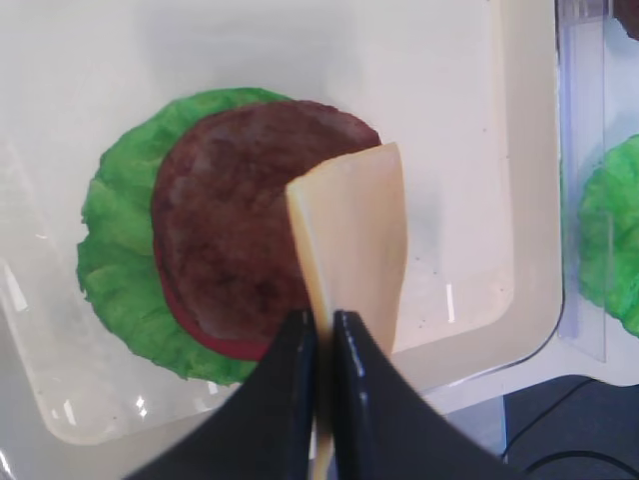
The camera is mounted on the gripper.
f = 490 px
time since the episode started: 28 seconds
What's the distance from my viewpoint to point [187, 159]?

Roughly 15.9 centimetres from the viewpoint.

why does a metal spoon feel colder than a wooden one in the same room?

metal conducts heat away from your hand faster than wood does, so it feels colder even at the same temperature.

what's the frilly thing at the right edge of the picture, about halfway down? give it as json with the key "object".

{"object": "green lettuce leaf"}

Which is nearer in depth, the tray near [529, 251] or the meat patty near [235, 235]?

The meat patty is closest.

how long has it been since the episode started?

it's been 28 seconds since the episode started.

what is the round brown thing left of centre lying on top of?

a green lettuce leaf

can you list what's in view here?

there's a pale tray with a green lettuce leaf and a dark brown patty, a flat cream-coloured piece by black gripper fingers, and more green leaf off to the right.

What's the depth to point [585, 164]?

24.9 centimetres from the camera.

